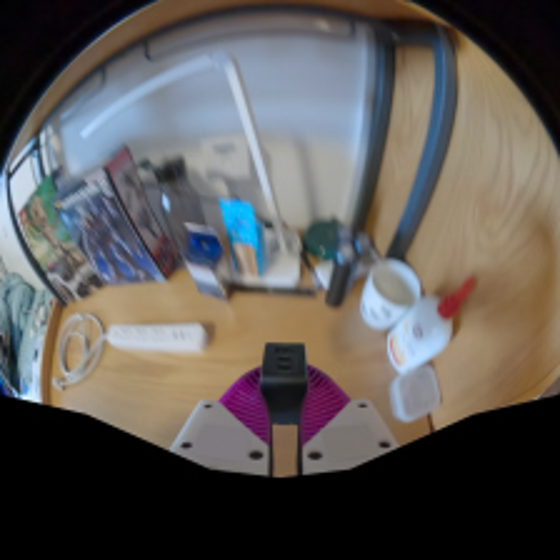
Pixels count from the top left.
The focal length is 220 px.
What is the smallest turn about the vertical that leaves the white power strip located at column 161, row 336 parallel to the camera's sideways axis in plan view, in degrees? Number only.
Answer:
5
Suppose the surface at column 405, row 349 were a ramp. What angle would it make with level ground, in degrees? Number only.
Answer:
90
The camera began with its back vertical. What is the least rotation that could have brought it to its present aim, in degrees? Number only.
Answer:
53
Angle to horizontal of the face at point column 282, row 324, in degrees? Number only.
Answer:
0
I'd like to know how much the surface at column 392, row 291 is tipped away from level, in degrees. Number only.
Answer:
10
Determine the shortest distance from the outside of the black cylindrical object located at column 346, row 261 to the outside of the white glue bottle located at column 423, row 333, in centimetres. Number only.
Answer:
9.7
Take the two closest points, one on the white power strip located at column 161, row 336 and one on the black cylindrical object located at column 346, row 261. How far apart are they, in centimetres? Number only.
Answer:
21.4
